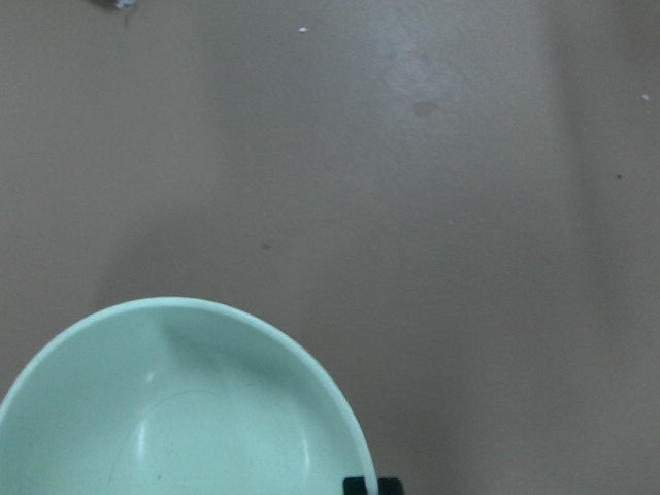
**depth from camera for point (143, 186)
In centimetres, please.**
25.1 cm

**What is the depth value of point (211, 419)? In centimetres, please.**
20.4 cm

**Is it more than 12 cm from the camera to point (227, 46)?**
Yes

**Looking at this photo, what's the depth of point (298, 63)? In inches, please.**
9.8 in

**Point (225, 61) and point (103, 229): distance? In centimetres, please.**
11.0 cm

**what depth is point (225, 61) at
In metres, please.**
0.252 m

